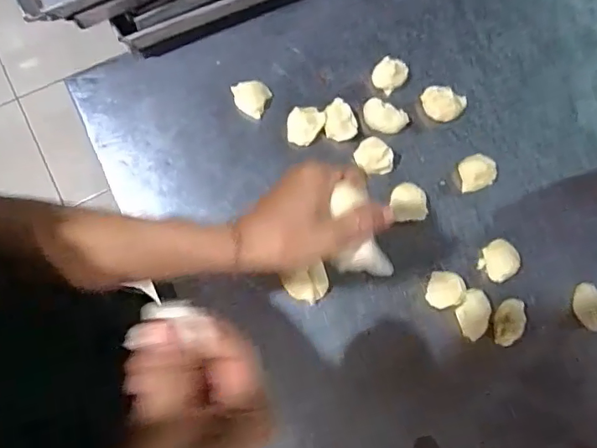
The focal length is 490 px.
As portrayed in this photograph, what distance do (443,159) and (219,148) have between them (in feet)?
0.903

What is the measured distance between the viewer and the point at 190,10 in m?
0.584

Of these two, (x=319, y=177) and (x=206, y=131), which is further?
(x=206, y=131)

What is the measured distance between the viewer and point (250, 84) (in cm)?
58.4

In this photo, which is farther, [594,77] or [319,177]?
[594,77]

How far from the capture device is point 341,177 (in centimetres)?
38.6

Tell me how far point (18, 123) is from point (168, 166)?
3.840ft

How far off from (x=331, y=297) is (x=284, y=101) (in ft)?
0.817

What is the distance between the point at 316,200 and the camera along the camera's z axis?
0.368 meters

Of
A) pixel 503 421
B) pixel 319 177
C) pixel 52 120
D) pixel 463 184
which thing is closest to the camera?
pixel 319 177

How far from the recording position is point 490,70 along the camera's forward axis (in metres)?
0.635

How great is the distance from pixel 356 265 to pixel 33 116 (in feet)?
4.651

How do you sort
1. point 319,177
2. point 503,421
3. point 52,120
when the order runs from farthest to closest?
point 52,120 > point 503,421 > point 319,177

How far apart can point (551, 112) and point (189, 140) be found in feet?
1.505

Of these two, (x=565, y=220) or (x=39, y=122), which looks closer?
(x=565, y=220)

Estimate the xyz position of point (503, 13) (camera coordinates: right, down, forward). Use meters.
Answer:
(0.271, -0.279, 0.648)

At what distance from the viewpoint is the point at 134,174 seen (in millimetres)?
590

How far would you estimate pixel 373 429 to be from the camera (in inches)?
20.77

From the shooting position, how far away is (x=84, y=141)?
1.450m

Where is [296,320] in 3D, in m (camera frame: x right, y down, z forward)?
(-0.002, 0.108, 0.554)

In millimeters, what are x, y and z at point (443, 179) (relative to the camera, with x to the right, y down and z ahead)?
(177, -54, 600)

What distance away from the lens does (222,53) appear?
617 mm

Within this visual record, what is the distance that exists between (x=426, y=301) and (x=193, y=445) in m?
0.366
